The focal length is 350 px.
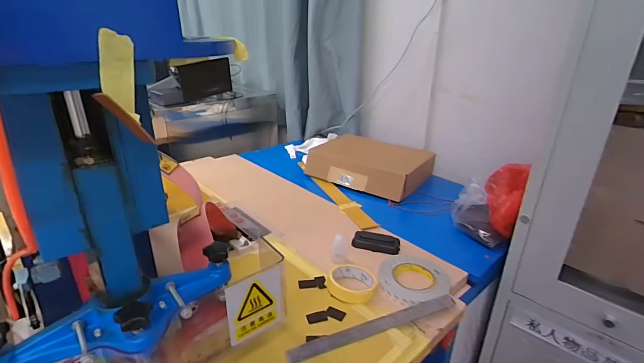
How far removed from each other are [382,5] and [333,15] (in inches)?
7.31

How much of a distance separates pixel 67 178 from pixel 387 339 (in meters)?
0.495

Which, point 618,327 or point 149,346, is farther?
point 618,327

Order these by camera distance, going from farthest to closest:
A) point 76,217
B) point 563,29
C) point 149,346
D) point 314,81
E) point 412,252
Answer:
point 314,81 > point 412,252 > point 563,29 > point 149,346 > point 76,217

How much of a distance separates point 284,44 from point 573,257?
1.240 m

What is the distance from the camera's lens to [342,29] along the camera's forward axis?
4.466 ft

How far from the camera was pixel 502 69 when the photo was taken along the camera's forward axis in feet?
2.987

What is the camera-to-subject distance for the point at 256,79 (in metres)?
1.926

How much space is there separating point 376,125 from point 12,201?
1310 millimetres

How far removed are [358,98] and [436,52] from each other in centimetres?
37.3

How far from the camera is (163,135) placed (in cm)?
144.2

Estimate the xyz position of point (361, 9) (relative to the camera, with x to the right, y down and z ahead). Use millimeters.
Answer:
(145, -637, 1310)

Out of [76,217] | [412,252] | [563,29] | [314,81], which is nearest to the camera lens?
[76,217]

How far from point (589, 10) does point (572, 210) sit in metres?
0.339

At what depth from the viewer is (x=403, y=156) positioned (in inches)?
42.08

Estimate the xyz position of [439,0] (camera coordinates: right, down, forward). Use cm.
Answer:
(36.5, -56.3, 110.3)

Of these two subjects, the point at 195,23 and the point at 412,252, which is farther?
the point at 195,23

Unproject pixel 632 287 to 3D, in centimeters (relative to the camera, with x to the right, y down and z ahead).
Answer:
(64.6, 22.1, 73.7)

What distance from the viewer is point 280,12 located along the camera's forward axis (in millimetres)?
1459

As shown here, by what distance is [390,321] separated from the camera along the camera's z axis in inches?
23.95

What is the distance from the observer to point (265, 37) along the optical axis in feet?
5.647

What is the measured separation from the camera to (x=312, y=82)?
1482mm
